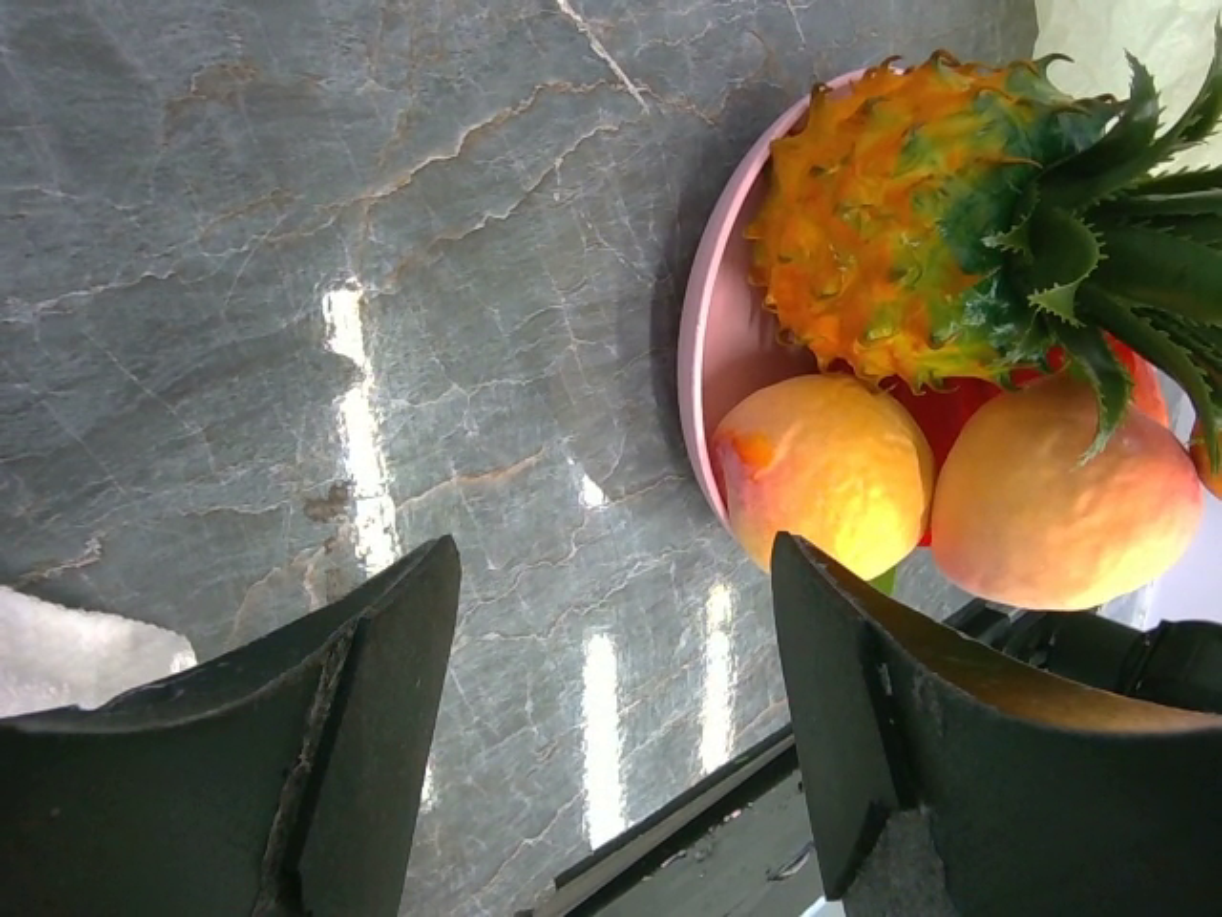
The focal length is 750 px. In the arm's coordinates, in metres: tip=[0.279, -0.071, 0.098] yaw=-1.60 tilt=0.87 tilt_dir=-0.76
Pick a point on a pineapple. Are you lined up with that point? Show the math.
Pineapple: pixel (961, 220)
Going straight down, the gripper lands at: (422, 458)
Error right in the image ≈ 0.109 m
Error up in the image ≈ 0.065 m
Image right, in the arm's axes = (cos(yaw), sin(yaw)) = (cos(-1.60), sin(-1.60)) = (-0.029, -1.000)
Image up, in the arm's axes = (-sin(yaw), cos(yaw)) = (1.000, -0.029)
Move = error right × image right + error up × image up = 0.109 × (-0.029, -1.000) + 0.065 × (1.000, -0.029) = (0.062, -0.111) m
Goal = tip + move = (0.279, -0.071) + (0.062, -0.111) = (0.341, -0.182) m
Distance to move = √(0.062² + (-0.111)²) = 0.127 m
Lined up (within 0.02 m)? 0.127 ≥ 0.02, so no
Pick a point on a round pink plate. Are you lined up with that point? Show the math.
Round pink plate: pixel (732, 354)
Going straight down, the gripper lands at: (422, 458)
Error right in the image ≈ 0.122 m
Error up in the image ≈ 0.020 m
Image right, in the arm's axes = (cos(yaw), sin(yaw)) = (cos(-1.60), sin(-1.60)) = (-0.029, -1.000)
Image up, in the arm's axes = (-sin(yaw), cos(yaw)) = (1.000, -0.029)
Move = error right × image right + error up × image up = 0.122 × (-0.029, -1.000) + 0.020 × (1.000, -0.029) = (0.016, -0.123) m
Goal = tip + move = (0.279, -0.071) + (0.016, -0.123) = (0.295, -0.194) m
Distance to move = √(0.016² + (-0.123)²) = 0.124 m
Lined up (within 0.02 m)? 0.124 ≥ 0.02, so no
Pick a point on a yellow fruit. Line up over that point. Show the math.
Yellow fruit: pixel (821, 459)
Going straight down, the gripper lands at: (422, 458)
Error right in the image ≈ 0.108 m
Error up in the image ≈ -0.007 m
Image right, in the arm's axes = (cos(yaw), sin(yaw)) = (cos(-1.60), sin(-1.60)) = (-0.029, -1.000)
Image up, in the arm's axes = (-sin(yaw), cos(yaw)) = (1.000, -0.029)
Move = error right × image right + error up × image up = 0.108 × (-0.029, -1.000) + (-0.007) × (1.000, -0.029) = (-0.010, -0.108) m
Goal = tip + move = (0.279, -0.071) + (-0.010, -0.108) = (0.269, -0.179) m
Distance to move = √((-0.010)² + (-0.108)²) = 0.108 m
Lined up before moving (within 0.02 m)? 0.108 ≥ 0.02, so no
